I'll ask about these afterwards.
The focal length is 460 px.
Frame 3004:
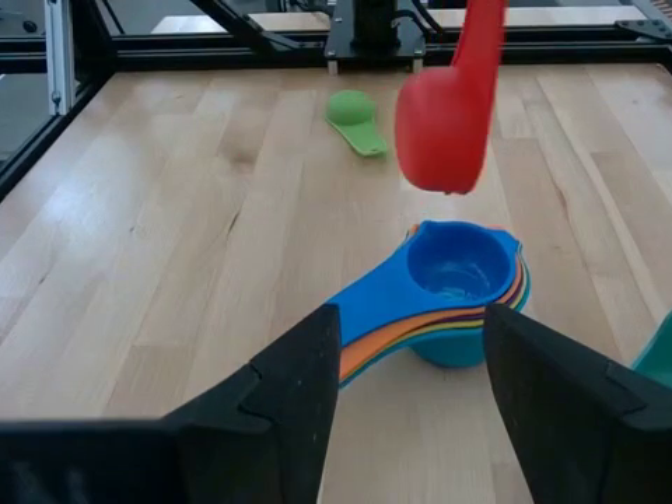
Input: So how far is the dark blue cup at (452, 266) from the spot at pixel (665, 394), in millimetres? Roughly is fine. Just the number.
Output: 233
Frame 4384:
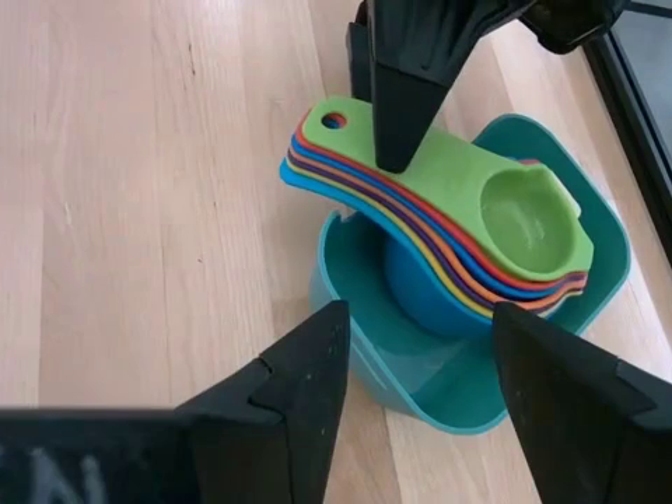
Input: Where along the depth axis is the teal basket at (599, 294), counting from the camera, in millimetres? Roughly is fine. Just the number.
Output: 207
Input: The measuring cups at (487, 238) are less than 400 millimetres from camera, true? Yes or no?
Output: Yes
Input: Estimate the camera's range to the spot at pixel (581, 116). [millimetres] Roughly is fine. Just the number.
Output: 338
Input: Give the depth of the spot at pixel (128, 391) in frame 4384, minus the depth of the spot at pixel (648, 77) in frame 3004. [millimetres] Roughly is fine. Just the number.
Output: -320
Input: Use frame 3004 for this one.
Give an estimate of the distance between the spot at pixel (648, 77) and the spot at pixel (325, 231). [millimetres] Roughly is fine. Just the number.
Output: 451
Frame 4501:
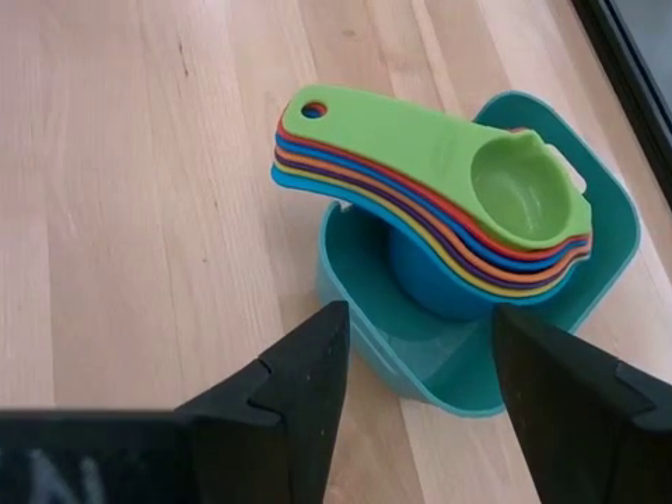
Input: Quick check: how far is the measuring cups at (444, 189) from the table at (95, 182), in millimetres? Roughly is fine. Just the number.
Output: 161
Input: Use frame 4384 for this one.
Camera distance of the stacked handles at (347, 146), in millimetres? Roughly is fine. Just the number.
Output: 181
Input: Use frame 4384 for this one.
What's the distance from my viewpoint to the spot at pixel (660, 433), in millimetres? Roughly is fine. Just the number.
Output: 50
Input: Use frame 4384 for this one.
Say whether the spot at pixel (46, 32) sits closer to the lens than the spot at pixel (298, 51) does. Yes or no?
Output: Yes
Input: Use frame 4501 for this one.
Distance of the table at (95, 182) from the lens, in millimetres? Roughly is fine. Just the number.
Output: 220
